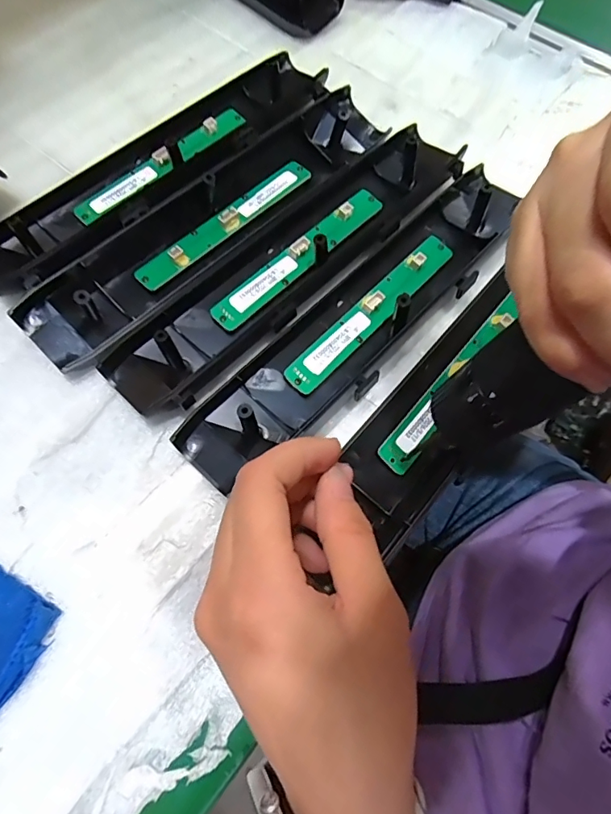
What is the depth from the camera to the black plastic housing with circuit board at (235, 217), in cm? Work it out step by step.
Edge pixels: (33, 340), (353, 104)
Real size parallel to the image plane ≈ 25.5 cm
Size in pixels = √((353 − 33)² + (340 − 104)²) = 398 px
Focal length ≈ 470 px
Depth = focal length × real size ÷ size in pixels = 470 × 25.5 ÷ 398 = 30.1 cm
